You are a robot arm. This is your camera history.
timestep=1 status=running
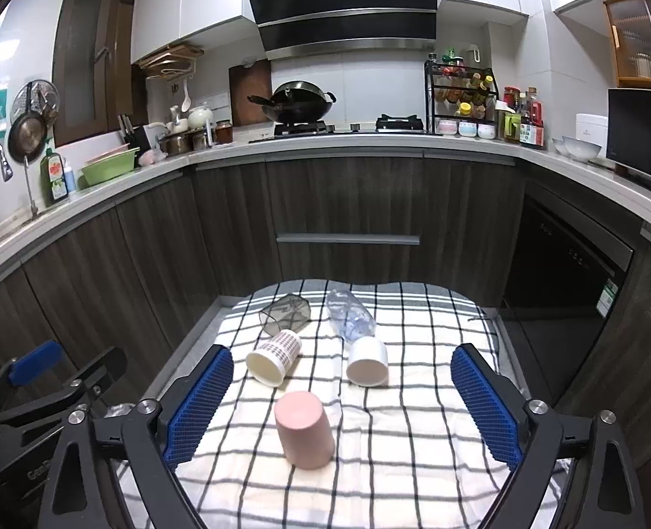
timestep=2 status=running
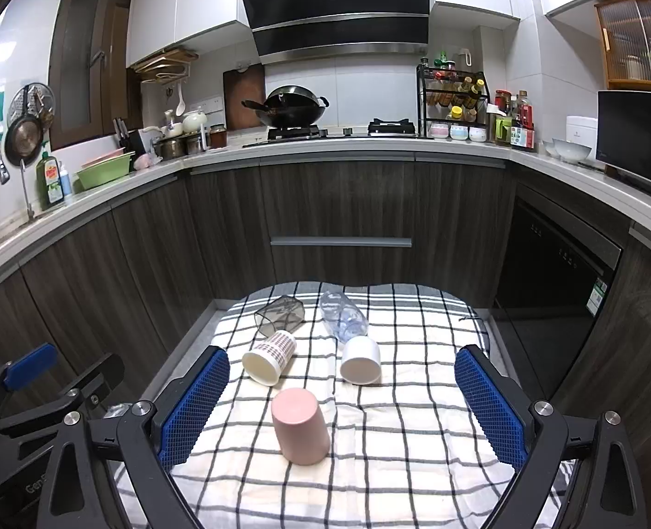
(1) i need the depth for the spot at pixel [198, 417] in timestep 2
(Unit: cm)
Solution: Approximately 8.0 cm.
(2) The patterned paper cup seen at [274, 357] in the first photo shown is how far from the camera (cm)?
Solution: Approximately 43.5 cm.
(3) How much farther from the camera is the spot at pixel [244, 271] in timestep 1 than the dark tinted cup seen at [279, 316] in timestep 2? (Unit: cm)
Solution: 75.6 cm.
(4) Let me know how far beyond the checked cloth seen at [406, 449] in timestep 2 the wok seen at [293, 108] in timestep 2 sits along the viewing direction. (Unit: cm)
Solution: Approximately 76.2 cm.
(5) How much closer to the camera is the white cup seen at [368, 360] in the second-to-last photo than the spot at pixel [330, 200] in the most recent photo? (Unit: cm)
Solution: 66.8 cm.
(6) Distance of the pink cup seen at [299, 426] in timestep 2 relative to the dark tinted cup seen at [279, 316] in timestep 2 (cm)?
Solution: Approximately 30.6 cm.
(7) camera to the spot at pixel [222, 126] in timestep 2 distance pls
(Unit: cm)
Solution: Approximately 144.0 cm.
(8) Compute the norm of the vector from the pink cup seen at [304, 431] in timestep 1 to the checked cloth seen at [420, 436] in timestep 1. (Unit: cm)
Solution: Approximately 18.5 cm.
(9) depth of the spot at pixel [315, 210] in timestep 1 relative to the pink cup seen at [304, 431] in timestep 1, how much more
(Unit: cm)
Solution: Approximately 83.3 cm.
